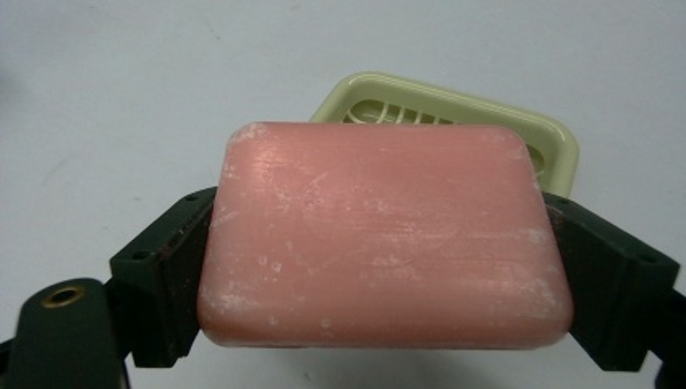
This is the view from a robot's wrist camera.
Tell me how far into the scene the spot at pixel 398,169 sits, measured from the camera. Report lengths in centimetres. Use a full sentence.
The distance from the camera to the spot at pixel 398,169 is 8.1 cm.
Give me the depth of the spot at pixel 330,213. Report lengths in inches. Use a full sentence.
The spot at pixel 330,213 has a depth from the camera of 3.0 in.
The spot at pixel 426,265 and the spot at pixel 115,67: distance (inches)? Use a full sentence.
From the spot at pixel 426,265 to the spot at pixel 115,67 it is 12.2 in.
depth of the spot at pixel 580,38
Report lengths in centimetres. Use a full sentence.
Looking through the camera, the spot at pixel 580,38 is about 24.0 cm away.
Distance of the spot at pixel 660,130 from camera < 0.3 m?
yes
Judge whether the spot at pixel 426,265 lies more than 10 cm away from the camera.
no
